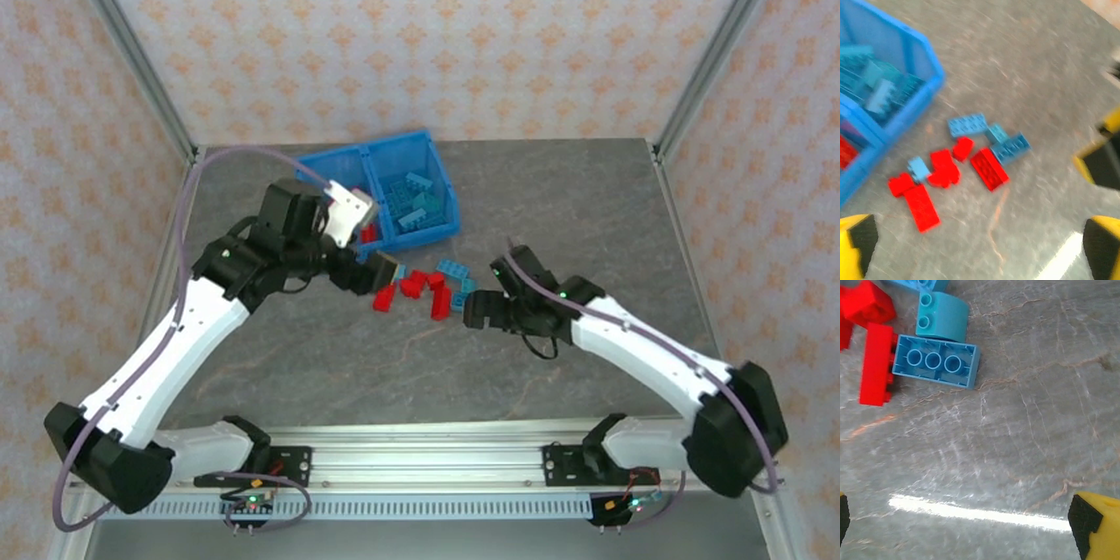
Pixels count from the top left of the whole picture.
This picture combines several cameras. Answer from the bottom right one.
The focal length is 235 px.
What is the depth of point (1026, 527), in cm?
18.7
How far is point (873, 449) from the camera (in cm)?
22.3
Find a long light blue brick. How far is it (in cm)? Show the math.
Location: (934, 360)
Endpoints: (896, 352), (977, 367)
Size in the image = sqrt((977 - 896)**2 + (367 - 352)**2) = 82 px
Real size ~ 6.6 cm
Depth = focal length * real size / size in the image = 235 * 6.6 / 82 = 18.9 cm
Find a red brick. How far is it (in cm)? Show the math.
Location: (877, 363)
Endpoints: (874, 405), (883, 325)
Size in the image = sqrt((883 - 874)**2 + (405 - 325)**2) = 81 px
Real size ~ 6.4 cm
Depth = focal length * real size / size in the image = 235 * 6.4 / 81 = 18.6 cm
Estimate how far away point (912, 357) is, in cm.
19.0
